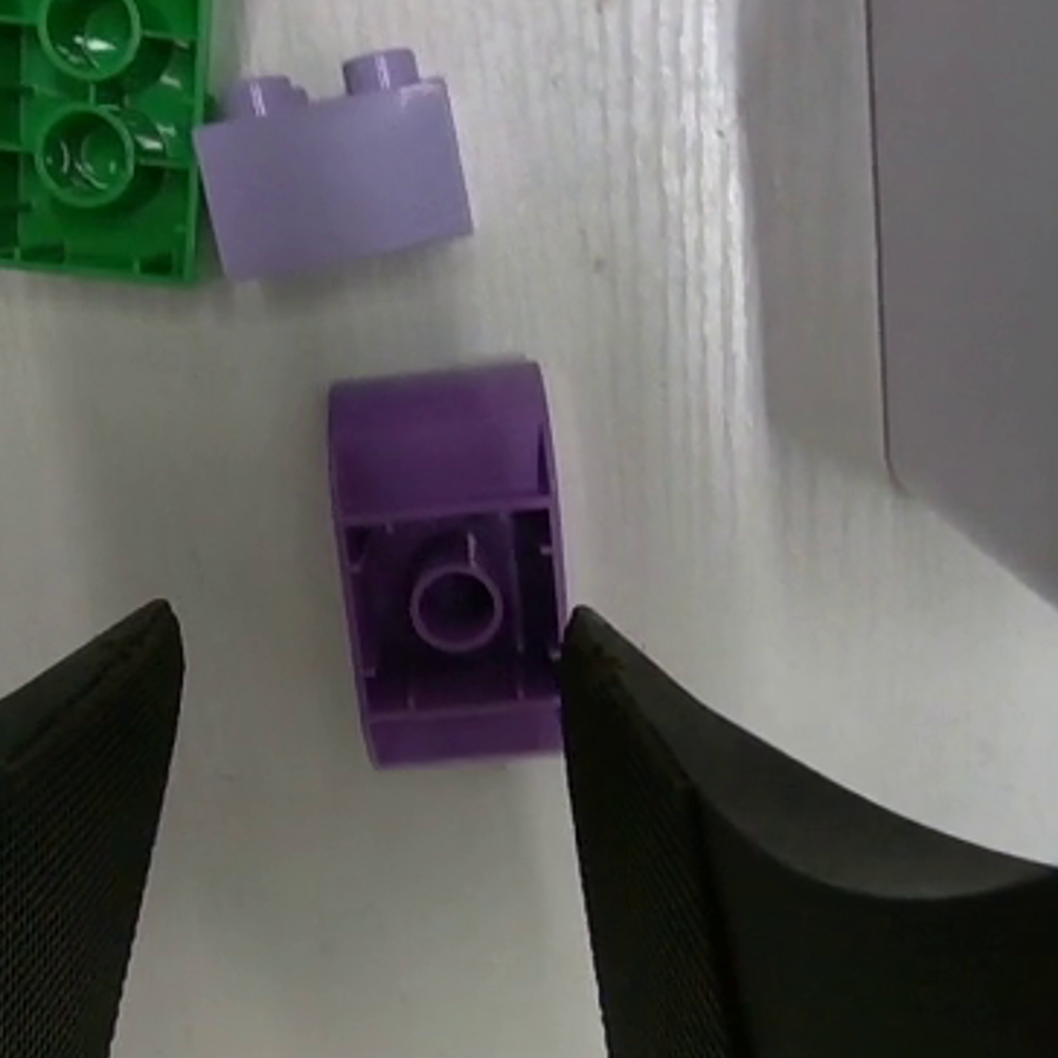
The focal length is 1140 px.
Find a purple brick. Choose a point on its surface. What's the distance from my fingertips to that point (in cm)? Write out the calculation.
Where the fingertips would meet: pixel (365, 635), depth: about 14.9 cm
Purple brick: pixel (443, 460), depth: about 16.0 cm
Ahead = object depth - fingertip depth = 16.0 - 14.9 = 1.1 cm
Right of the fingertips: about 1.0 cm
Down from the fingertips: about -2.3 cm
Distance = sqrt(ahead^2 + right^2 + down^2) = sqrt(1.1^2 + 1.0^2 + (-2.3)^2) = 2.7 cm
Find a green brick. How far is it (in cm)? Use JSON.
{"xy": [94, 24], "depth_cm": 15.1}
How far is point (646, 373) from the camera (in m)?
0.175
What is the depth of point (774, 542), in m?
0.182
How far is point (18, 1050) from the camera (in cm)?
9.0
